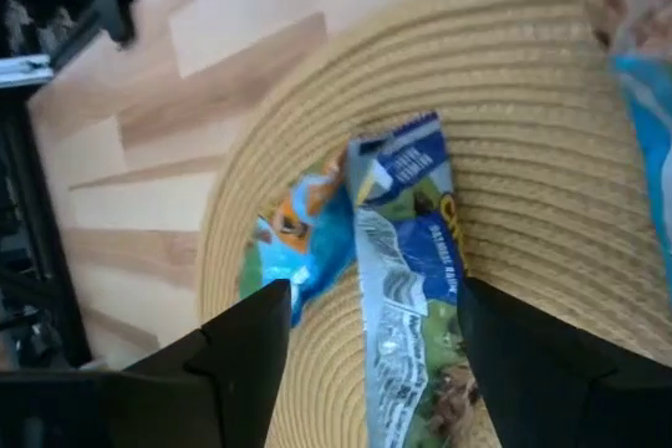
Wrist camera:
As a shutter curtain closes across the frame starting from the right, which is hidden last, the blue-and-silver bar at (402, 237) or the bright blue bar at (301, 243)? The bright blue bar
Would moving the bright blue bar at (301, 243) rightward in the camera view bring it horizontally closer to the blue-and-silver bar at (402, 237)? Yes
